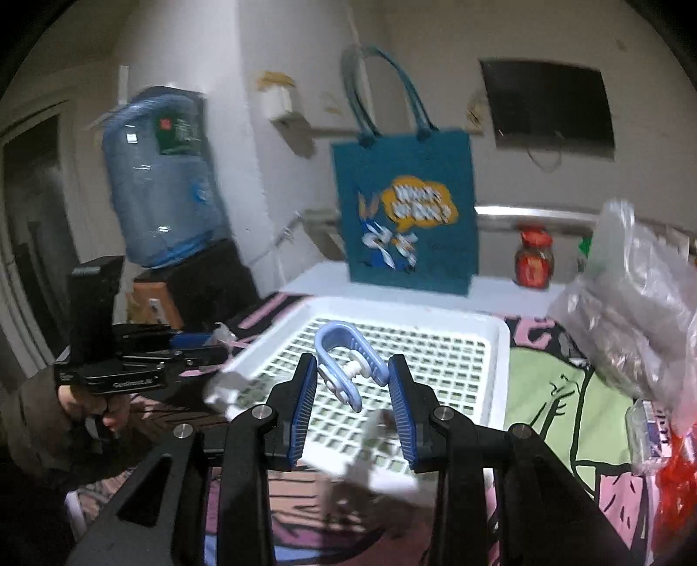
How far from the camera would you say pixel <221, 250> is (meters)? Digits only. 0.577
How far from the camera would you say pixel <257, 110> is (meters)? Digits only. 0.492
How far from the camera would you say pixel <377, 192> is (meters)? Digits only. 0.482
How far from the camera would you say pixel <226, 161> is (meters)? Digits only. 0.564
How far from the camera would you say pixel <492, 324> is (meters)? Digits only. 0.313
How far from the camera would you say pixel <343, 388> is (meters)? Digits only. 0.115
